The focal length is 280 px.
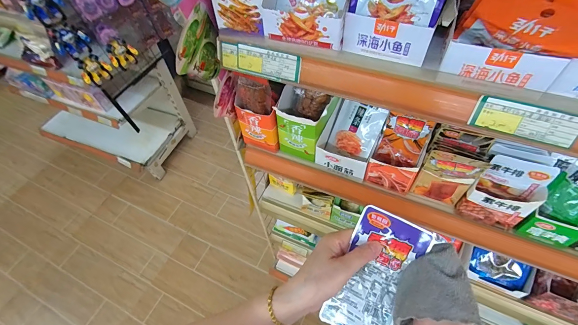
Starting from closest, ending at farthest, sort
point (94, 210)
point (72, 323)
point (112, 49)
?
1. point (112, 49)
2. point (72, 323)
3. point (94, 210)

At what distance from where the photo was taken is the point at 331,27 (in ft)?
1.19

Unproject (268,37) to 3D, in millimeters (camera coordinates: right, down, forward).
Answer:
(-29, -177, 404)

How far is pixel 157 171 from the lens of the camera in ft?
5.93

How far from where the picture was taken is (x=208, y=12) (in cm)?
43.2

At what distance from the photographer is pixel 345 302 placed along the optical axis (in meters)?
0.33

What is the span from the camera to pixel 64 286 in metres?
1.48

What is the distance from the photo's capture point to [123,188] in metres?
1.84

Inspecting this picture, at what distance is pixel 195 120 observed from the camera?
2.02 m

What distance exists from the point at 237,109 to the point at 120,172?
1.57 metres

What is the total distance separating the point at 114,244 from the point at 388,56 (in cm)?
191.1

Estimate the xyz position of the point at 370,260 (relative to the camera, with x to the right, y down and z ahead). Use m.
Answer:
(0.090, 0.109, 0.313)

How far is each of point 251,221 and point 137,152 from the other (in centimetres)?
86.4

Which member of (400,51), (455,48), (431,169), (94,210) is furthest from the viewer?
(94,210)

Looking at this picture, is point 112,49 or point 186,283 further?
point 186,283

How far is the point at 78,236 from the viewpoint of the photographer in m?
1.70

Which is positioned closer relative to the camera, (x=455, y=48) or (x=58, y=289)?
(x=455, y=48)

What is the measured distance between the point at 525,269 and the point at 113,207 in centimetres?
199.3

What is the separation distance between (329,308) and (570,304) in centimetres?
58.6

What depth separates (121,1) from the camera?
1.10 m

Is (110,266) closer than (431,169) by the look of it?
No

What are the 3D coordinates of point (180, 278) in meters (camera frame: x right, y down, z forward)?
(-0.584, 0.628, 1.530)

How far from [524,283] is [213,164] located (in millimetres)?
1623
